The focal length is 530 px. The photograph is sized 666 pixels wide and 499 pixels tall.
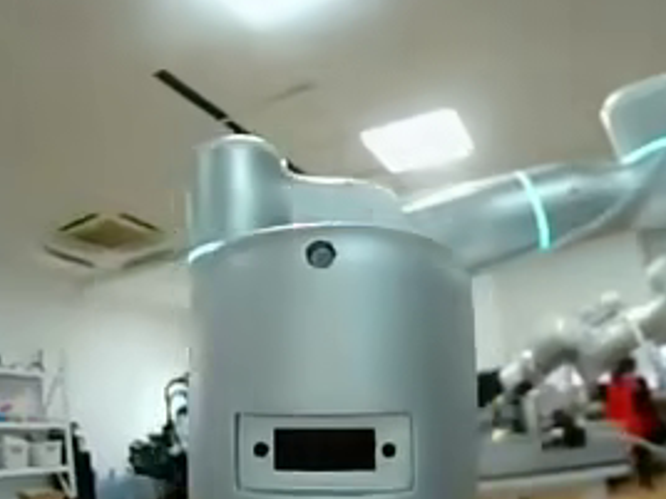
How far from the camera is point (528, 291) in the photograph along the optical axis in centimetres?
486.6

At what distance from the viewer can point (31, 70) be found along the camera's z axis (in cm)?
223.5

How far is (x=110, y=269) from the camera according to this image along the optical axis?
5176mm

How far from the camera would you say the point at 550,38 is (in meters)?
2.456

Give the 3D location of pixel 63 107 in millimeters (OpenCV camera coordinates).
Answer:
(-1493, -808, 2586)

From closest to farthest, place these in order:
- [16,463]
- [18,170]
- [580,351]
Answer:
[580,351], [18,170], [16,463]

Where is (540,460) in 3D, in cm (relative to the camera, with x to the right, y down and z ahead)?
(65.4, 65.9, 147.3)

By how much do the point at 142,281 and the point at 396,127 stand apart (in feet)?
11.989

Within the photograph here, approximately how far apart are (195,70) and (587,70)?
7.217 ft

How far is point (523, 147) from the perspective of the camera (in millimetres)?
3609

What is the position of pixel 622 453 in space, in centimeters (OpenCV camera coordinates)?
(85.0, 58.6, 129.3)

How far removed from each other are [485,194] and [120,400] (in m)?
5.443

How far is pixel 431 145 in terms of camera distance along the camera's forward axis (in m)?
3.454

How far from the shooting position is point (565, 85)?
2872mm

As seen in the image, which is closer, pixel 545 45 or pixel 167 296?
pixel 545 45

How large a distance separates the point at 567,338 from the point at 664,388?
9.662 ft

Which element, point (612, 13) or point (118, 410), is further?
point (118, 410)

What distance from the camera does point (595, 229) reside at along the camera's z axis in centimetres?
55.2

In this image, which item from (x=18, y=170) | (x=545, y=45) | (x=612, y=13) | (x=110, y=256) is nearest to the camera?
(x=612, y=13)

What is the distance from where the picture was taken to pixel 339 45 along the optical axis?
8.142 feet

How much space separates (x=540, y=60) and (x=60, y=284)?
15.689 ft

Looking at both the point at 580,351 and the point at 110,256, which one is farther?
the point at 110,256

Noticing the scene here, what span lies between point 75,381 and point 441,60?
4.468 metres
